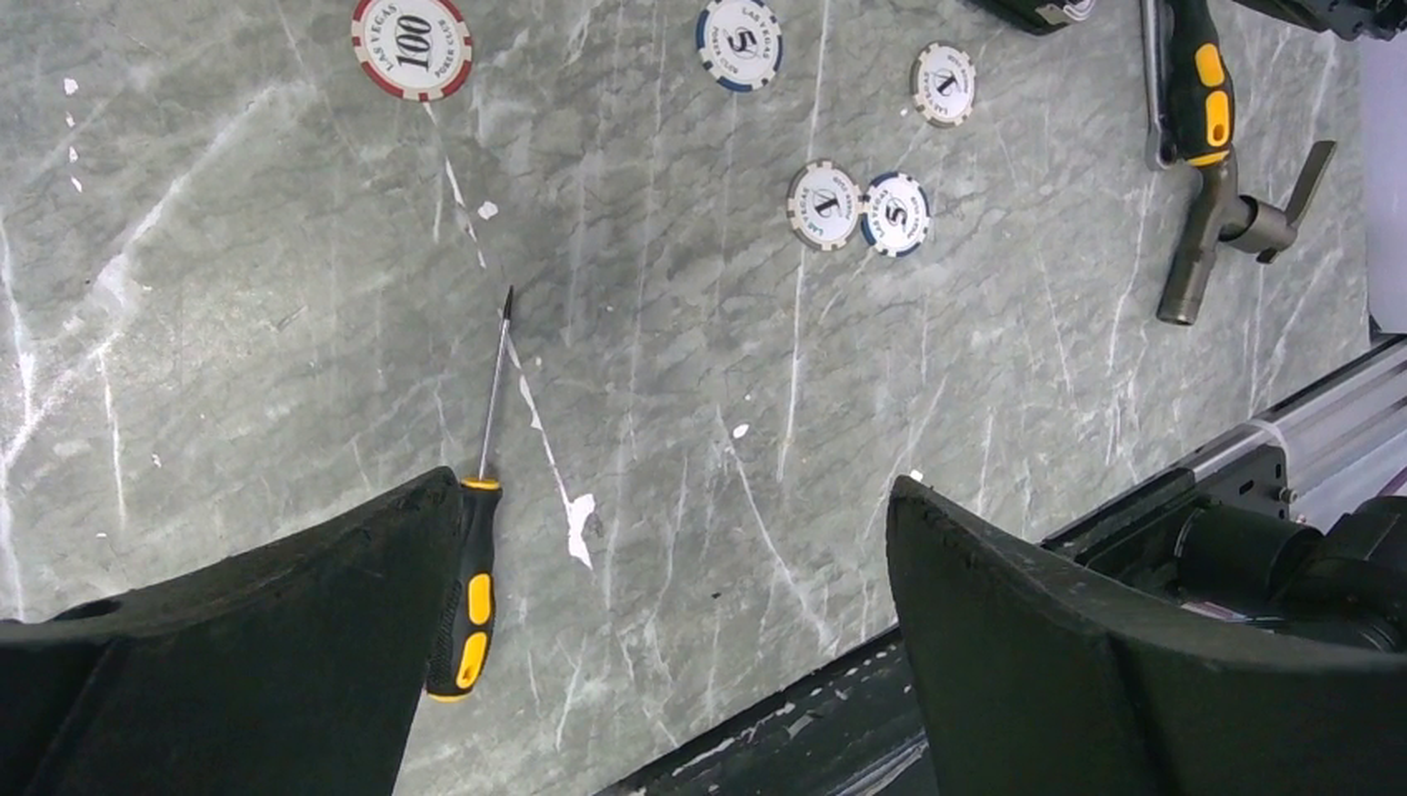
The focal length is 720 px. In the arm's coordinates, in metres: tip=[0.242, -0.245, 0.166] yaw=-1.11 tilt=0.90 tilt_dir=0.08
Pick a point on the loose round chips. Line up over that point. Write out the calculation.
Loose round chips: at (825, 204)
Where the gripper would land: (525, 418)
Gap right in the picture ≈ 0.133 m
Gap up in the picture ≈ 0.096 m
Picture right, in the arm's axes = (cos(yaw), sin(yaw)) = (cos(-1.11), sin(-1.11)) = (0.445, -0.896)
Picture up, in the arm's axes = (-sin(yaw), cos(yaw)) = (0.896, 0.445)
Move = gap right × picture right + gap up × picture up = 0.133 × (0.445, -0.896) + 0.096 × (0.896, 0.445) = (0.145, -0.076) m
New position = tip + move = (0.242, -0.245) + (0.145, -0.076) = (0.387, -0.321) m
Distance to move = √(0.145² + (-0.076)²) = 0.164 m
Lined up to begin with (within 0.02 m)? 0.164 ≥ 0.02, so no
